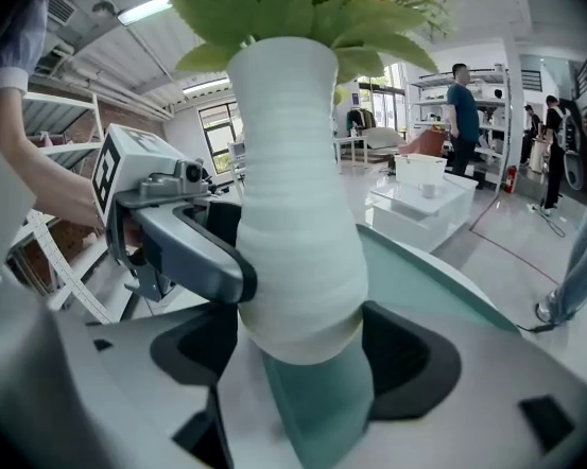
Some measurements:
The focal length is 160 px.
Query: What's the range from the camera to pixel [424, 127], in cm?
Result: 209.2 cm
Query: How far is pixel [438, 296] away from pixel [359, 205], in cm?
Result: 194.6 cm
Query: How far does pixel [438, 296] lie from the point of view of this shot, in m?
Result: 0.159 m
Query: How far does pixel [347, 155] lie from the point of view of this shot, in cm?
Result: 376.8 cm
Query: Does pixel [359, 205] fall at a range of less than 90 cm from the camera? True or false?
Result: false
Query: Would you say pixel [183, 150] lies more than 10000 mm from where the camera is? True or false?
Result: false
